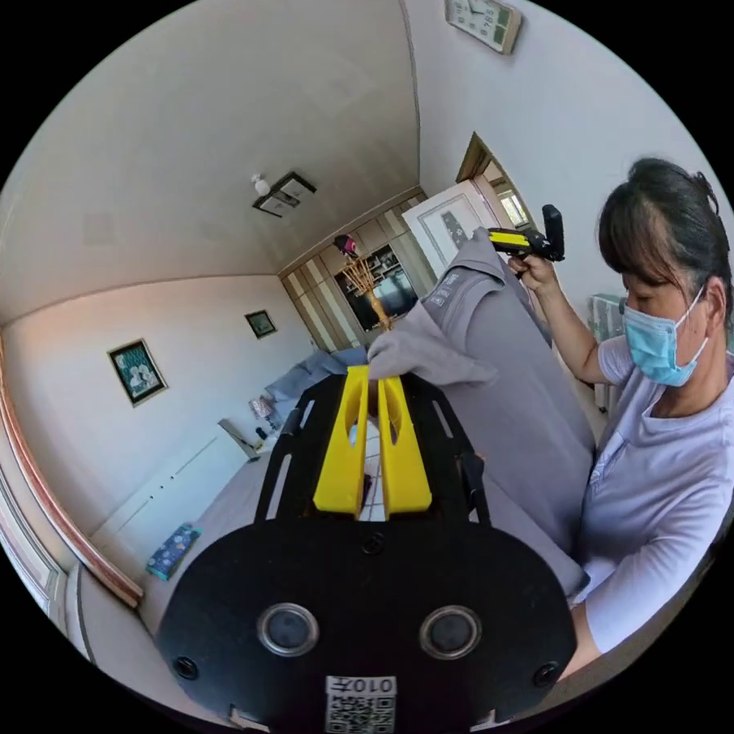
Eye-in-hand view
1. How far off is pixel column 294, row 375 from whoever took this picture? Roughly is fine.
Around 156 in
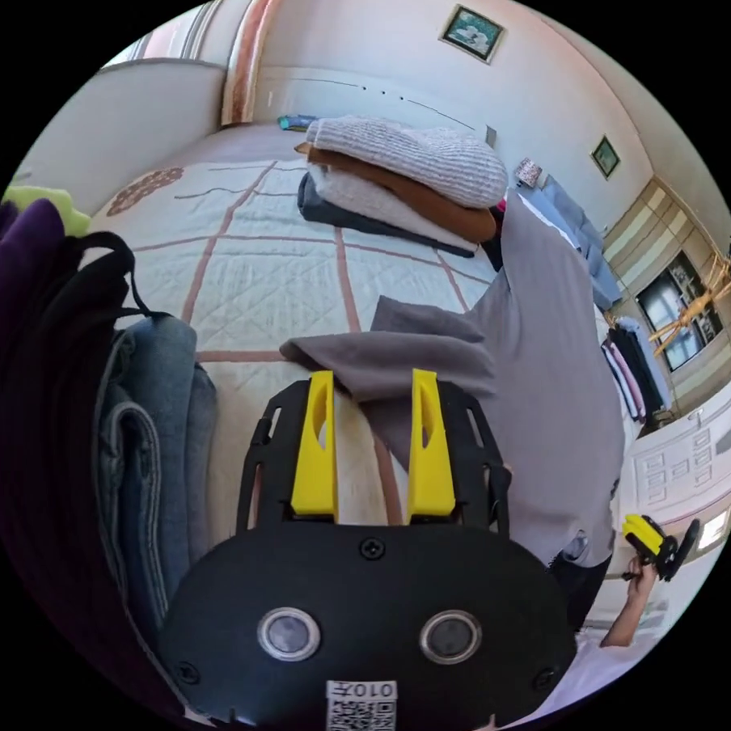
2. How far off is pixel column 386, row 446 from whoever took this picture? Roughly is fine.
Around 9 in
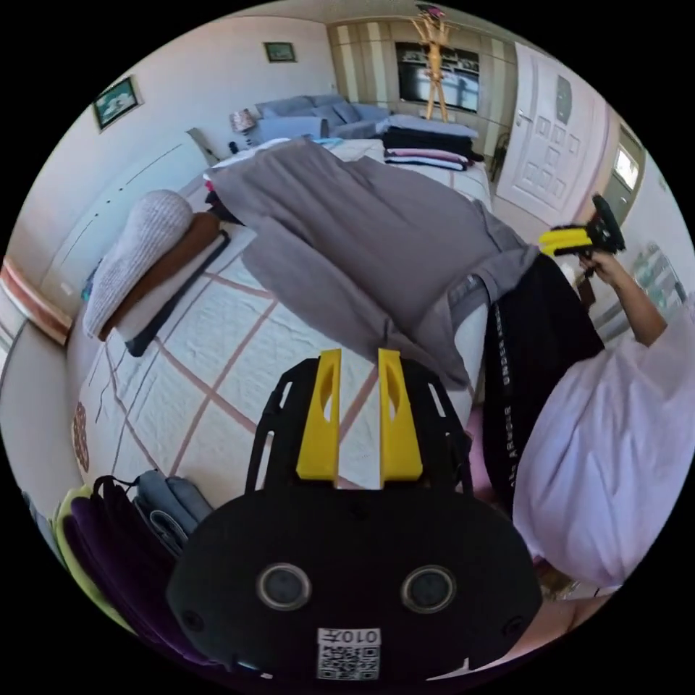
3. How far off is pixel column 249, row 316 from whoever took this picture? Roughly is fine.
Around 14 in
